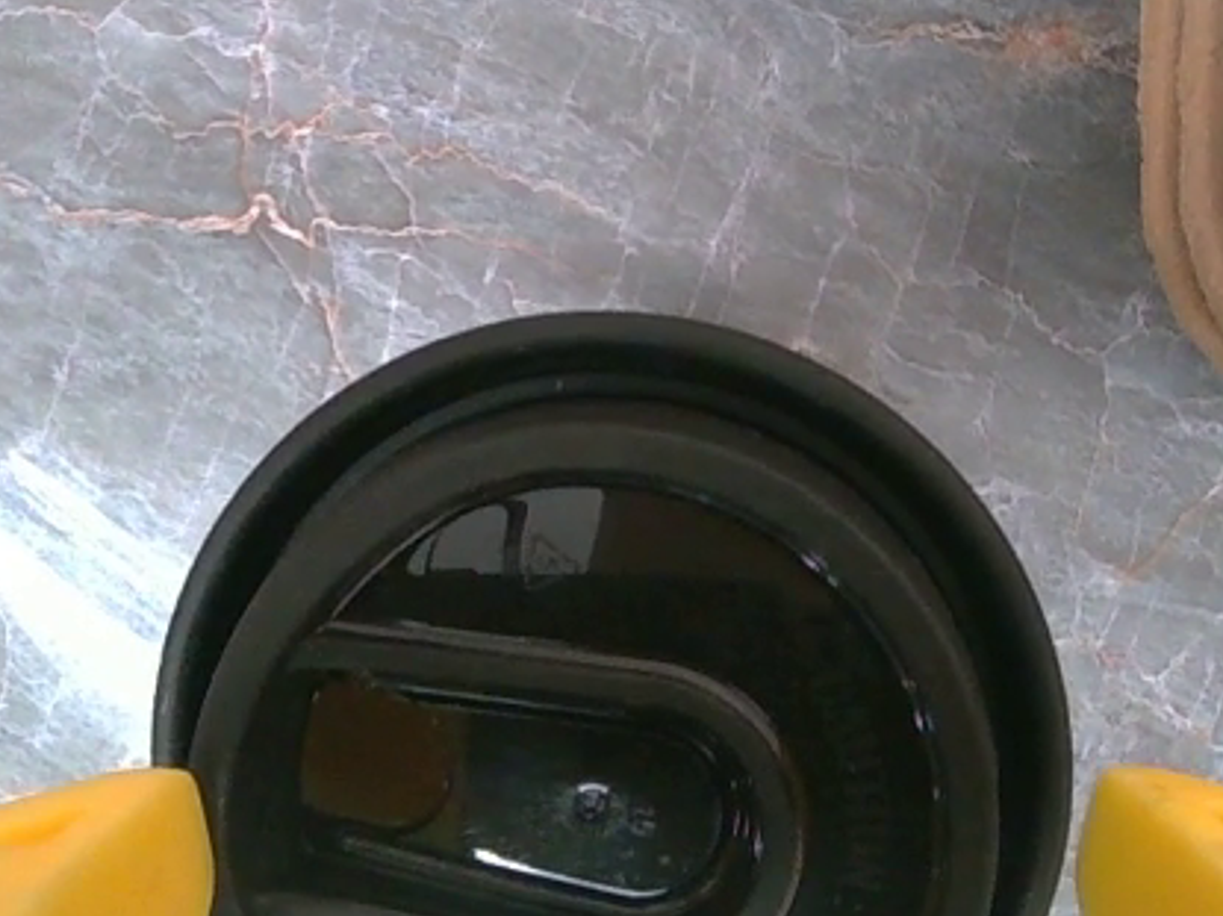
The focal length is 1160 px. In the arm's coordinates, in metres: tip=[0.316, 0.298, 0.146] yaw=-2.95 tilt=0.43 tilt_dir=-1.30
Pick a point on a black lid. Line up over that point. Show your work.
Black lid: pixel (614, 693)
Spot straight below the gripper: (644, 785)
Offset right in the picture: about -0.003 m
Offset up in the picture: about 0.009 m
Picture right, in the arm's axes = (cos(yaw), sin(yaw)) = (cos(-2.95), sin(-2.95)) = (-0.982, -0.190)
Picture up, in the arm's axes = (-sin(yaw), cos(yaw)) = (0.190, -0.982)
Move = offset right * picture right + offset up * picture up = -0.003 * (-0.982, -0.190) + 0.009 * (0.190, -0.982) = (0.005, -0.008) m
New position = tip + move = (0.316, 0.298) + (0.005, -0.008) = (0.321, 0.290) m
Distance to move = sqrt(0.005^2 + (-0.008)^2) = 0.009 m
Lined up before the move (within 0.02 m)? 0.009 < 0.02, so yes
